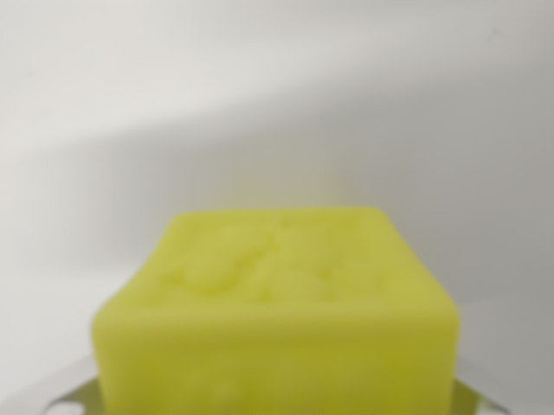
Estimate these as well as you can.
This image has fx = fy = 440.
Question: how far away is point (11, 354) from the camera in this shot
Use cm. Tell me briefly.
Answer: 15.5 cm.

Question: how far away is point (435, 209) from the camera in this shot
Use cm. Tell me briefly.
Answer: 13.8 cm.

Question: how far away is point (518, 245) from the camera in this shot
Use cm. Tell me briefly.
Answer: 14.1 cm.

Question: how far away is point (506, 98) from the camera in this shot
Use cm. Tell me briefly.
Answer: 12.7 cm.

